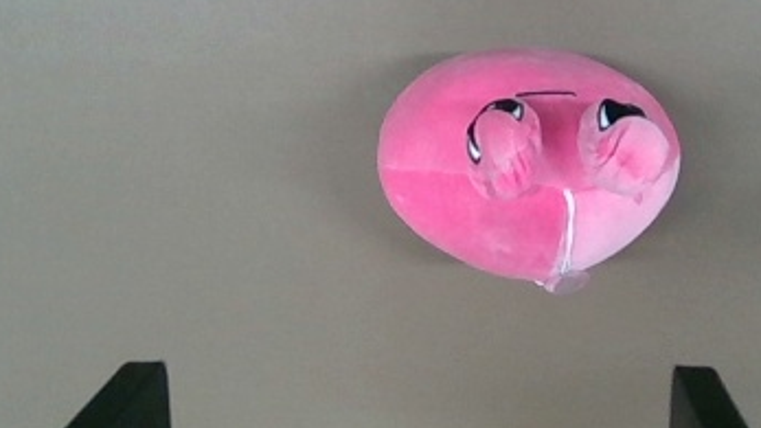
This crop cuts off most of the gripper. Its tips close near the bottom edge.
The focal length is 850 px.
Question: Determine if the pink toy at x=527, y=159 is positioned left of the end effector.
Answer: No

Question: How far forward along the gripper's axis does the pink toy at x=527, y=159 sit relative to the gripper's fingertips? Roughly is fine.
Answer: About 0.27 meters

